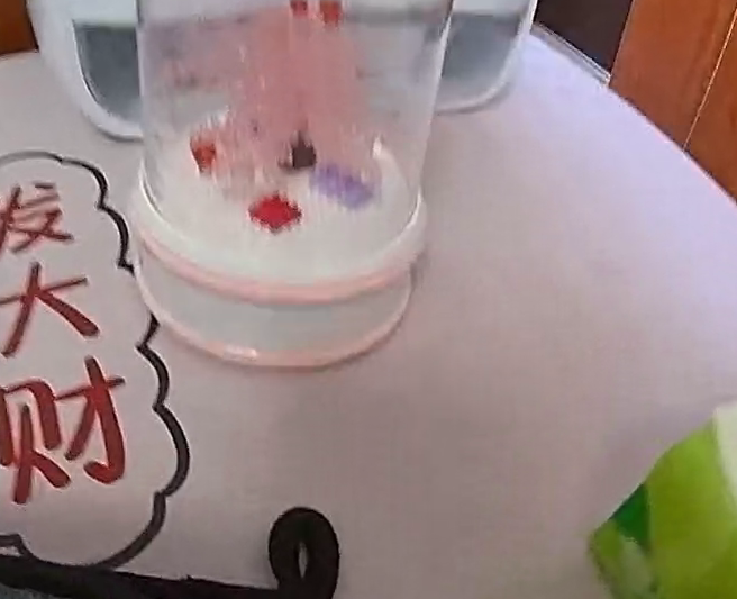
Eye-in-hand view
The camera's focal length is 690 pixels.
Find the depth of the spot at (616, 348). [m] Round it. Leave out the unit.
0.28
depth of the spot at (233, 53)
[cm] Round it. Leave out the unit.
19
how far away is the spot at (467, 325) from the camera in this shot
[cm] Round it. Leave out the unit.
27
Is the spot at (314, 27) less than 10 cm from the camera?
no
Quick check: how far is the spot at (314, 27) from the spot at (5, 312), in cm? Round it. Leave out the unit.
15
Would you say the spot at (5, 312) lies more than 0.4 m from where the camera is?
no
